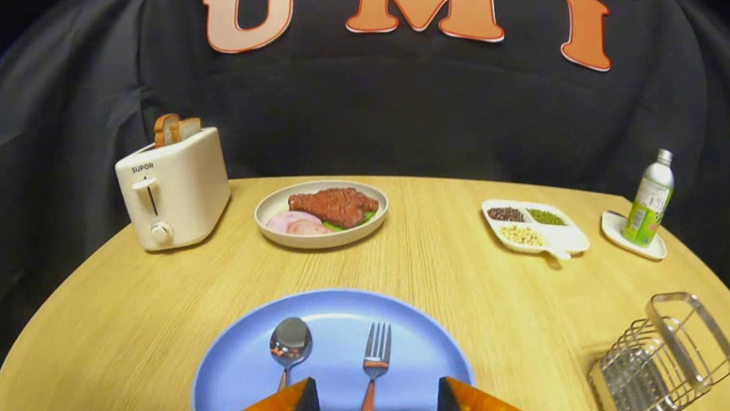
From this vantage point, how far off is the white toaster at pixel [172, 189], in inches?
I'd estimate 14.2 inches.

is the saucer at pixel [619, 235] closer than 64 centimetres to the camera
Yes

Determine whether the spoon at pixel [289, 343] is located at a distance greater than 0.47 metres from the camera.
No

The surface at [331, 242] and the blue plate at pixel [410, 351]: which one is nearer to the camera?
The blue plate at pixel [410, 351] is nearer the lens.

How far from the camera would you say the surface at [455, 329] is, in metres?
It's 0.249 metres away.

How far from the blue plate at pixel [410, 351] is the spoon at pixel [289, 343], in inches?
Just about 3.9 inches.

